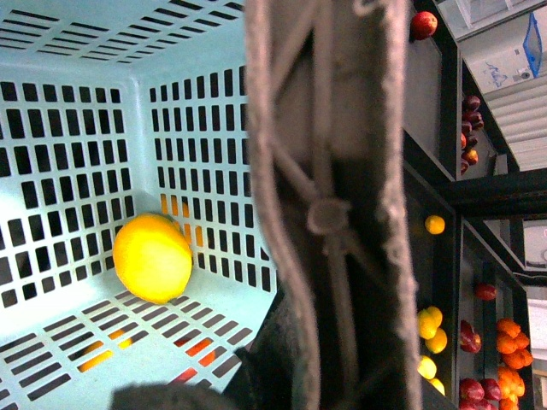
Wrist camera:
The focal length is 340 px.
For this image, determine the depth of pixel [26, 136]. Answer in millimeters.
That's 250 millimeters.

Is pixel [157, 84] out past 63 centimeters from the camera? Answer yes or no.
No

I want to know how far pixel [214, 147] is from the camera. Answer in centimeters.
Looks like 27.8 centimeters.

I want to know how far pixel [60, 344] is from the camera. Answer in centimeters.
The depth is 24.8 centimeters.

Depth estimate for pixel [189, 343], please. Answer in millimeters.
Its depth is about 254 millimeters.

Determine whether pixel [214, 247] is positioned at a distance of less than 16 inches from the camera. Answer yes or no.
Yes

